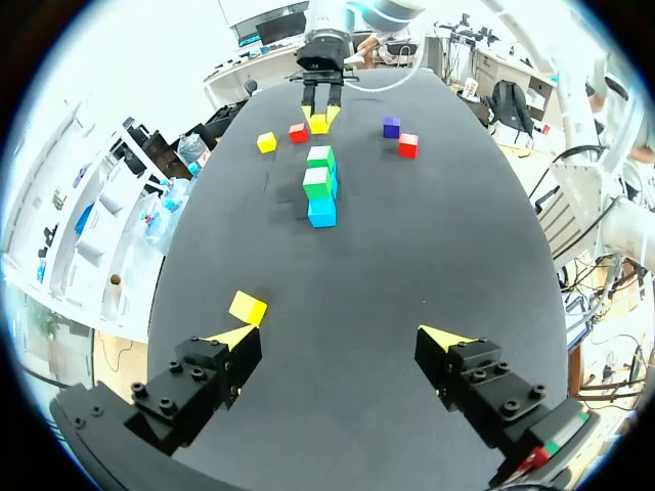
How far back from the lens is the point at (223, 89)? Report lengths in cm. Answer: 214.4 cm
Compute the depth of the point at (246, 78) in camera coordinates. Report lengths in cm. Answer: 226.8 cm
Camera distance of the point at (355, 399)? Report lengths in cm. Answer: 18.9 cm
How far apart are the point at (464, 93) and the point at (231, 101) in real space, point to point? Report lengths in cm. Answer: 305.2 cm
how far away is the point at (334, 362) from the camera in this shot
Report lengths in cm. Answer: 21.2 cm
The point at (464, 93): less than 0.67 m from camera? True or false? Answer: false
